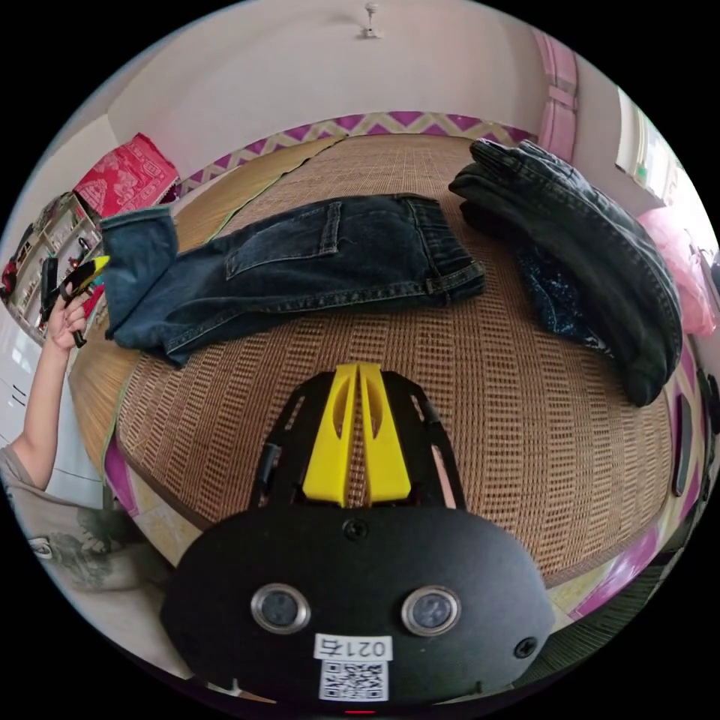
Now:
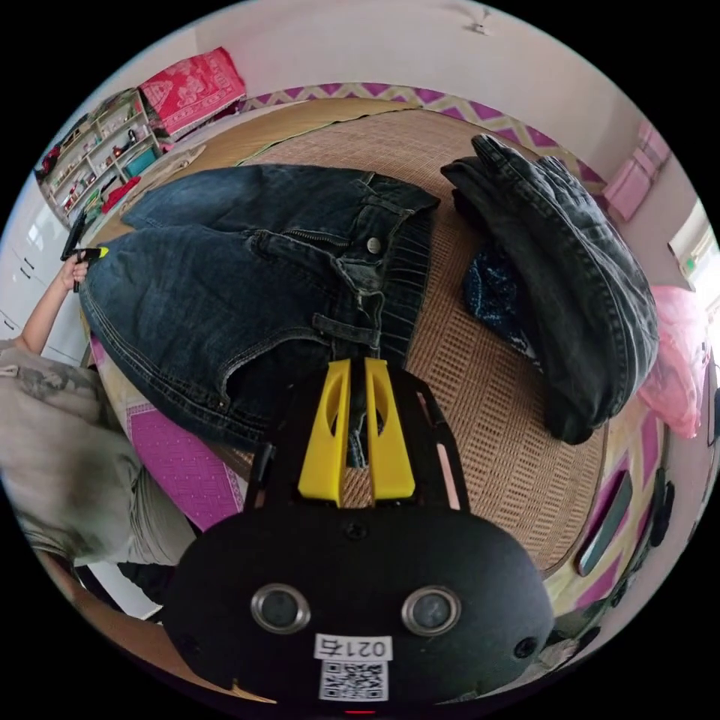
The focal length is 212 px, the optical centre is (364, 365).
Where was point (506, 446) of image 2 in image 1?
[613, 437]
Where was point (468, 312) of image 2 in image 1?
[547, 331]
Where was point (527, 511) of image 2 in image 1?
[639, 477]
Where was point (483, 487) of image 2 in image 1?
[611, 481]
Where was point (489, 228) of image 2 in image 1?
[533, 239]
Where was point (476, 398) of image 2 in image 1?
[585, 411]
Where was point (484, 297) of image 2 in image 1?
[555, 311]
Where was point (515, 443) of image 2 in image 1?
[618, 430]
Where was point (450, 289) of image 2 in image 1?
[519, 314]
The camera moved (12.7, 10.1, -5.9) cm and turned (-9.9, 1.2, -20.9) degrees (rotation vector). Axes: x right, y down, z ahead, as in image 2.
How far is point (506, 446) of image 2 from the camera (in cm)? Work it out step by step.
Match in image 1: (613, 437)
Lens distortion: too large to triangulate
Estimated depth ≈ 28.2 cm
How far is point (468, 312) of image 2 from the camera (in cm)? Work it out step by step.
Match in image 1: (547, 331)
Lens distortion: too large to triangulate
Estimated depth ≈ 34.2 cm
